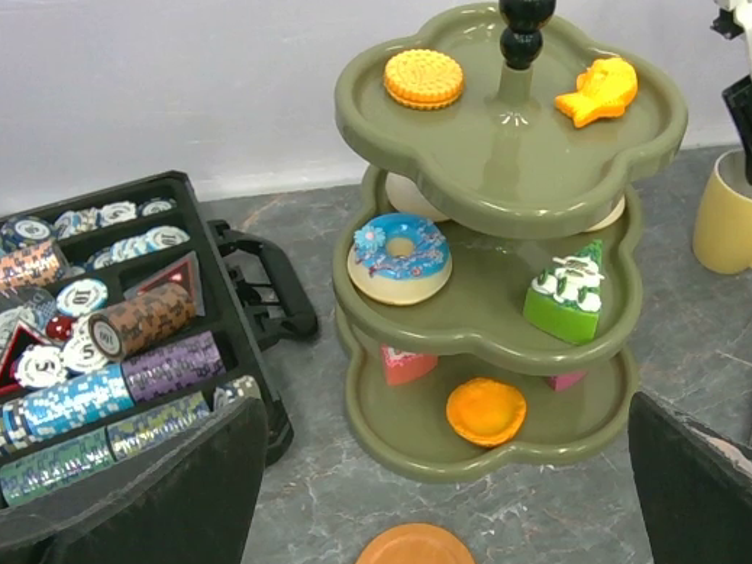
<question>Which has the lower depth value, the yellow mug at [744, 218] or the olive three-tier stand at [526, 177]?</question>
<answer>The olive three-tier stand, by the look of it.</answer>
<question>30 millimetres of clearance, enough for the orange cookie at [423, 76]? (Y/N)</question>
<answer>N</answer>
